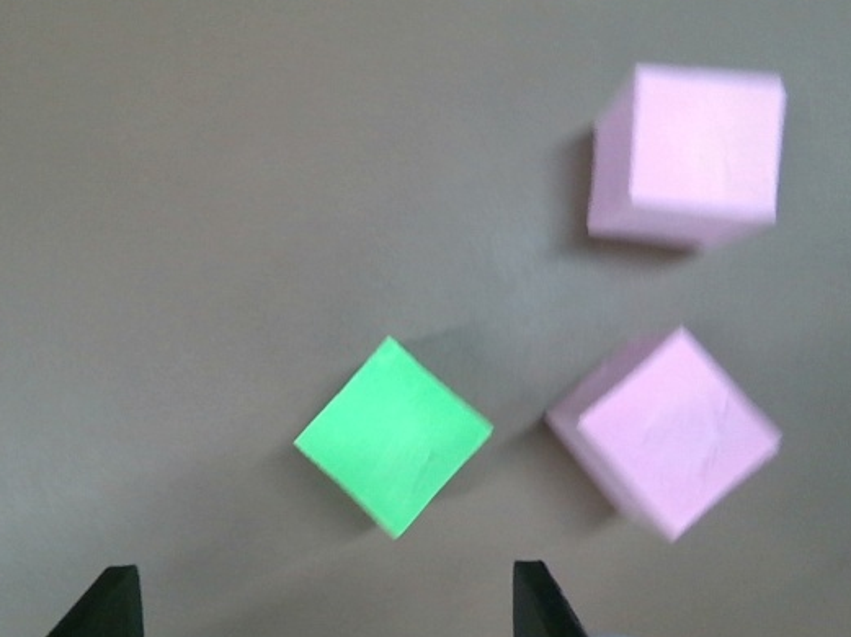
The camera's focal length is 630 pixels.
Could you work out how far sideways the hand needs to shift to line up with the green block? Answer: right: 1 inch
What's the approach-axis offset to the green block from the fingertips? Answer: about 4 inches
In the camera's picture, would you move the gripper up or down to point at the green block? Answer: up
